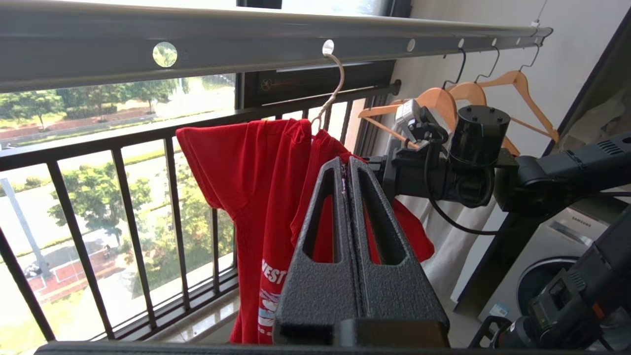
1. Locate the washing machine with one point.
(x=552, y=256)
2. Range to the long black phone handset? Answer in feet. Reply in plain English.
I'd need a view that shows the long black phone handset, and this one doesn't.
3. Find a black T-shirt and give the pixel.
I'd need a view that shows the black T-shirt, and this one doesn't.
